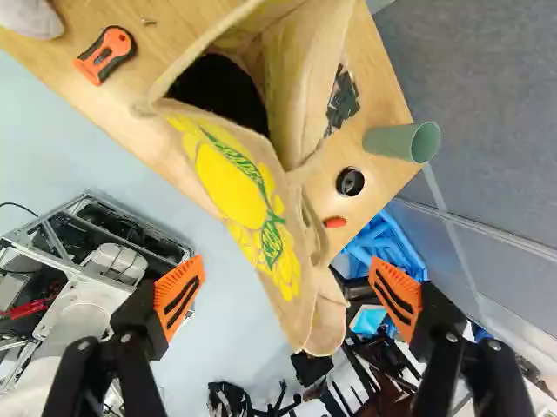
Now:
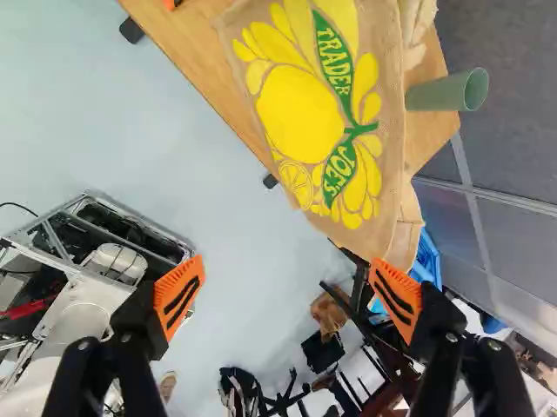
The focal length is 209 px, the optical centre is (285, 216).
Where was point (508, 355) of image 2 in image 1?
on the gripper
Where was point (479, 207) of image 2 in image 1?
[456, 231]
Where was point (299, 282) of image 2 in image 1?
hidden
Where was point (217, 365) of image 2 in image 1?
[206, 378]
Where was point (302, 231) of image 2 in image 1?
hidden
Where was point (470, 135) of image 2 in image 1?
[439, 167]
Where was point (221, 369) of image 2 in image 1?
[209, 384]
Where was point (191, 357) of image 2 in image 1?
[178, 373]
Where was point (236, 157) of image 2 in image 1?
hidden
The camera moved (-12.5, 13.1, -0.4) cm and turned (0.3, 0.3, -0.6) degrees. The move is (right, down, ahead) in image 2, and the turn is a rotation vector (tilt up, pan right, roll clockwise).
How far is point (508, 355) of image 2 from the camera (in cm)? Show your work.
In image 1: it moves with the camera, so can't triangulate
Depth by eye: about 9.2 cm
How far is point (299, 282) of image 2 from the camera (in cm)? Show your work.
In image 1: hidden, so can't triangulate
Depth by eye: about 163.9 cm
